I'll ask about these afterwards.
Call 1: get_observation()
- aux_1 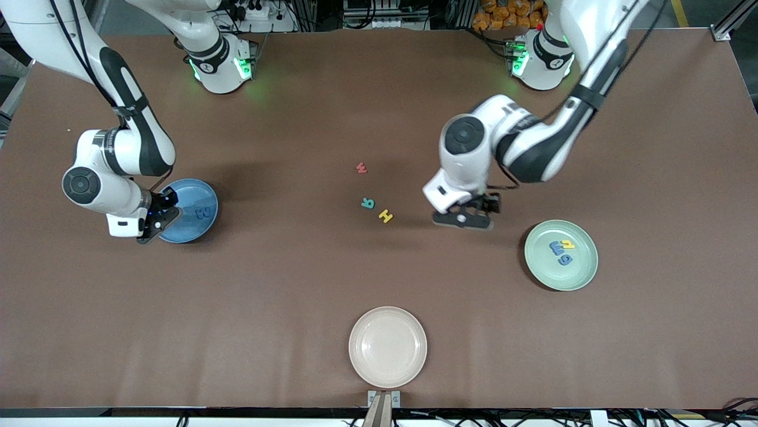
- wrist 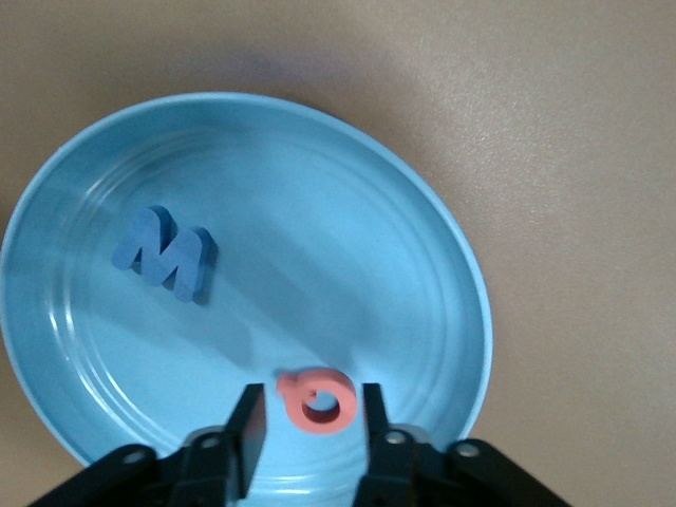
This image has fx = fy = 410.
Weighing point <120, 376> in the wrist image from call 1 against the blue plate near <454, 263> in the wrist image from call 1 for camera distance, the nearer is the blue plate near <454, 263> in the wrist image from call 1.
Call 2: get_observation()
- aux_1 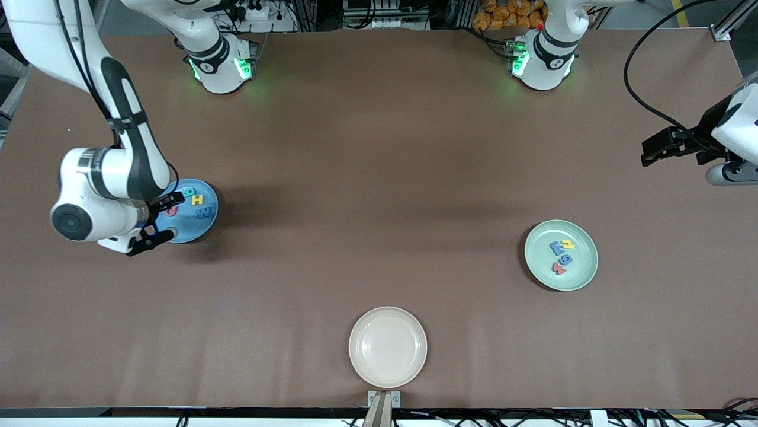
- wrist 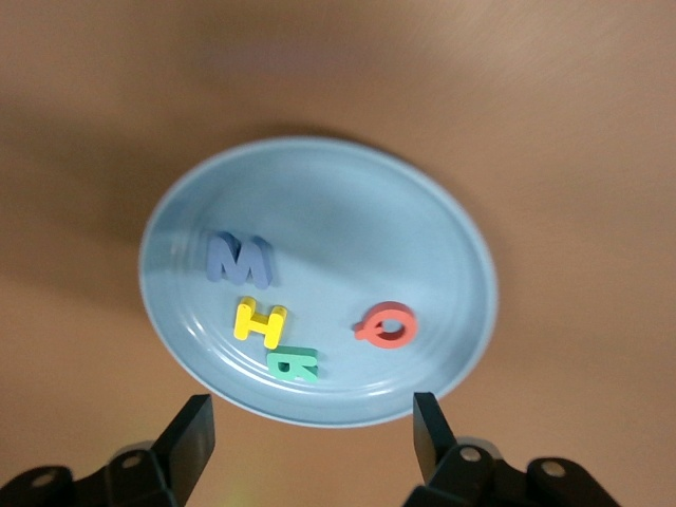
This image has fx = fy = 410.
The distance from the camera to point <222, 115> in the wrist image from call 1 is 14 cm.
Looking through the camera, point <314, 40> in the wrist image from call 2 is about 18 cm away.
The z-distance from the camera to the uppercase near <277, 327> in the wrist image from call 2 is 25 cm.
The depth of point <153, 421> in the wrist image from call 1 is 20 cm.
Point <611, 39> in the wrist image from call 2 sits 17 cm from the camera.
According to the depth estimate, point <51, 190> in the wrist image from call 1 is 15 cm from the camera.
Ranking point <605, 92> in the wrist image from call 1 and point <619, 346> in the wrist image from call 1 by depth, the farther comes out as point <619, 346> in the wrist image from call 1.
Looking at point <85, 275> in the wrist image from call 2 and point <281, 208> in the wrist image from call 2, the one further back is point <85, 275> in the wrist image from call 2.
